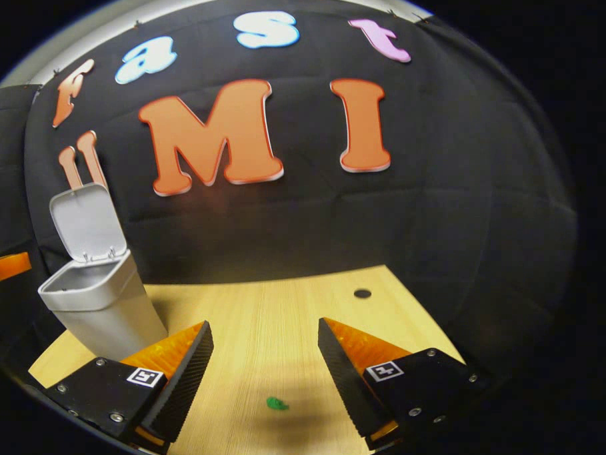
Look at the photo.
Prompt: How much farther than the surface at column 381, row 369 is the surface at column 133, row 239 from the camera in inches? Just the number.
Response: 17.4

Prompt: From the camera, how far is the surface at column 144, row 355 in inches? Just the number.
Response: 2.8

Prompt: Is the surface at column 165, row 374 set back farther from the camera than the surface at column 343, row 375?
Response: No.

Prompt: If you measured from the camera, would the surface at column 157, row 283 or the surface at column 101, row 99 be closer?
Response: surface at column 101, row 99

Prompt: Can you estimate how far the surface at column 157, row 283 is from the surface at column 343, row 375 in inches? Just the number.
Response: 30.1

